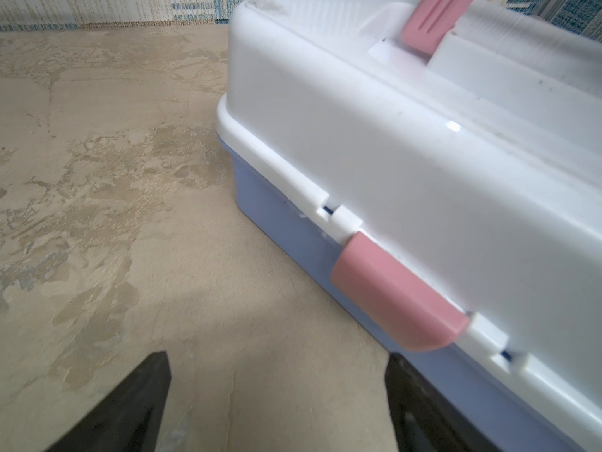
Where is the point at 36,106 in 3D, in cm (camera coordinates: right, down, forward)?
(-26.7, -11.2, 23.4)

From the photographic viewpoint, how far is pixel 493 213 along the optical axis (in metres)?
0.081

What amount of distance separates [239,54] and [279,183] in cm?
5.3

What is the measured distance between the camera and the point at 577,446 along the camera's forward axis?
99 mm

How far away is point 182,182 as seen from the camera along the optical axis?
21.3 centimetres

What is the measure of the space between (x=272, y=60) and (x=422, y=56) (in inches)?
3.01

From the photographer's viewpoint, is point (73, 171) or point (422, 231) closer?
point (422, 231)

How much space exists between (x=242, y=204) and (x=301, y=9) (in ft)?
0.377

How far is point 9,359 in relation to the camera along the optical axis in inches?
5.18

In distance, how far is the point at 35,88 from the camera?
24.6 centimetres

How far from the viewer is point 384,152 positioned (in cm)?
9.1

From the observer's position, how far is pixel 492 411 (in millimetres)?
126

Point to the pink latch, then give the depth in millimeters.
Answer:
(396, 292), 107 millimeters

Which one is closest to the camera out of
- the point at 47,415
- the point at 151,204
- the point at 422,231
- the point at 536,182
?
the point at 536,182

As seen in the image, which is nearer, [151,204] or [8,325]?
[8,325]

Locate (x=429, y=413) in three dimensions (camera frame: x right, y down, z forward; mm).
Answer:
(33, 46, 73)

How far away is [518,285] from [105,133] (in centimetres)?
30.7

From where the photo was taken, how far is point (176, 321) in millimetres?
158
